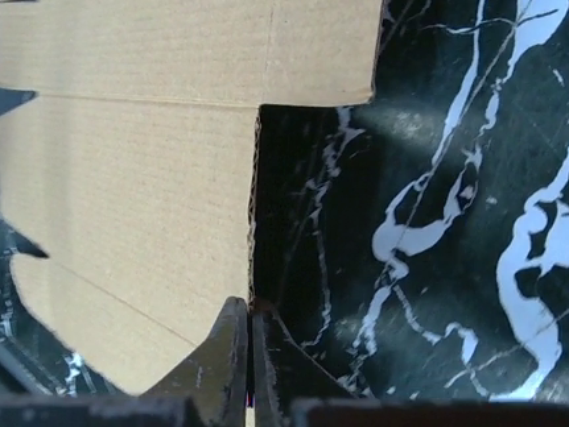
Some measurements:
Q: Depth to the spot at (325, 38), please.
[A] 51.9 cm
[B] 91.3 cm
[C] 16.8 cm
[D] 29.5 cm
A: [C] 16.8 cm
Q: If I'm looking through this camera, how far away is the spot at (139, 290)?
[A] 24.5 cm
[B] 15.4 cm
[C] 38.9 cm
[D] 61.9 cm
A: [A] 24.5 cm
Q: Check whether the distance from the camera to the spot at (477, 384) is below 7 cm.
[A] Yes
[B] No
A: [B] No
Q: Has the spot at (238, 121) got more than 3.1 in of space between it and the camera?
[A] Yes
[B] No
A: [A] Yes
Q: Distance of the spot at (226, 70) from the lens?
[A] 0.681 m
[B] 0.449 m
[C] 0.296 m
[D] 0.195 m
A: [D] 0.195 m
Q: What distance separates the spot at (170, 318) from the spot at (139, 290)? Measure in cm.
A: 2.5 cm
